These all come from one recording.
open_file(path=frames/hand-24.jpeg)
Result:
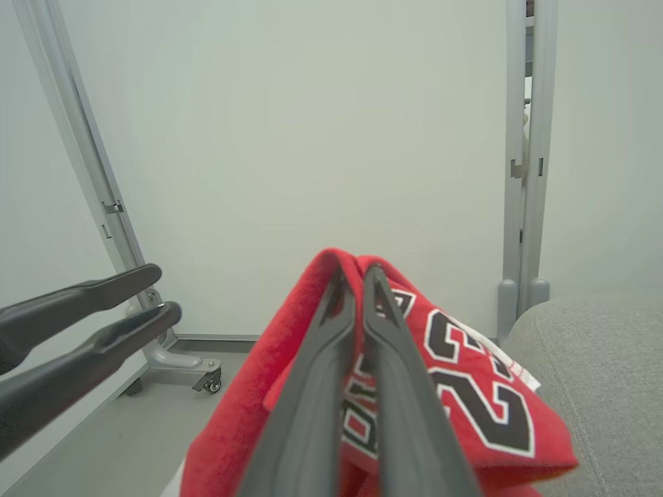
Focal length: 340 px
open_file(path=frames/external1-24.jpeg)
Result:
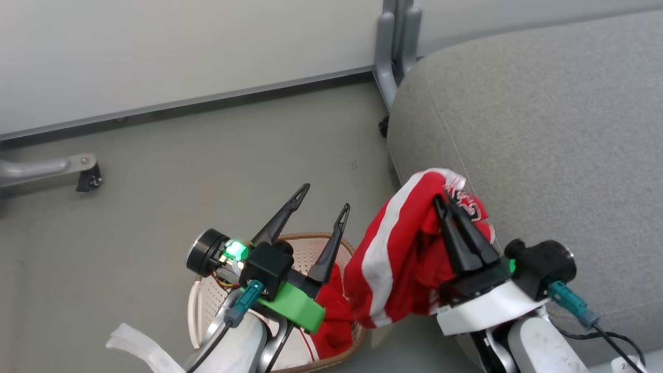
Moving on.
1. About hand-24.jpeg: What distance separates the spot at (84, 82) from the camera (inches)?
32.5 inches
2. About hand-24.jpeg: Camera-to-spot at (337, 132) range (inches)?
28.5 inches
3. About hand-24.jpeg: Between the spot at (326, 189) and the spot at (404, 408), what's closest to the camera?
the spot at (404, 408)
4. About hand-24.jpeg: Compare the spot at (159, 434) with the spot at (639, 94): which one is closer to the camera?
the spot at (639, 94)
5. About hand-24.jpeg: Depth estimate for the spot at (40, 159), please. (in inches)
27.7 inches
